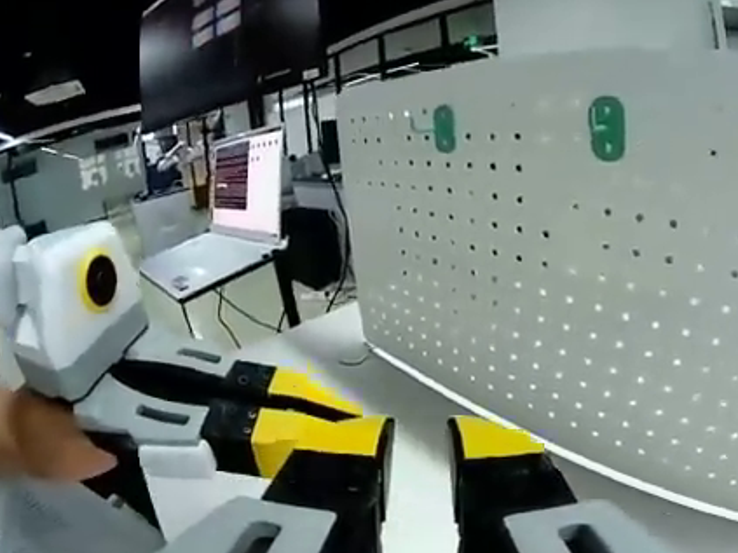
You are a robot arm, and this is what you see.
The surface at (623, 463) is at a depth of 25.6 cm.
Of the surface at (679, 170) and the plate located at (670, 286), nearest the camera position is the surface at (679, 170).
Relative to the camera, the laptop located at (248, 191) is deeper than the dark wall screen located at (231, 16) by 23.9 cm.
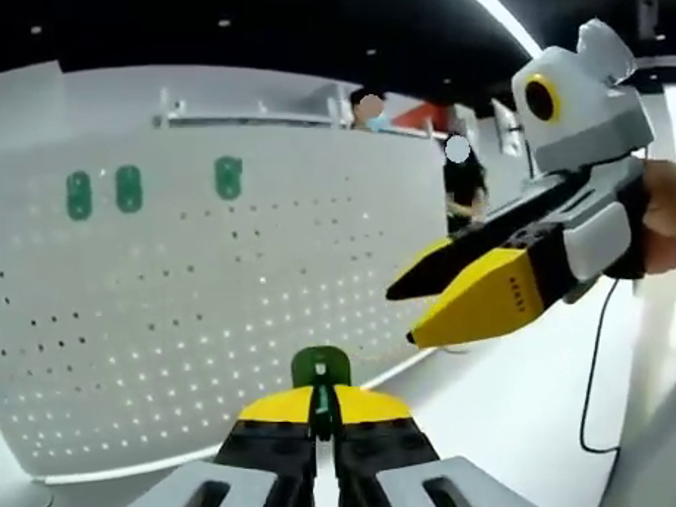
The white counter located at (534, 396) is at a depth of 34.0 cm.
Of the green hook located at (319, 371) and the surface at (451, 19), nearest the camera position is the green hook located at (319, 371).
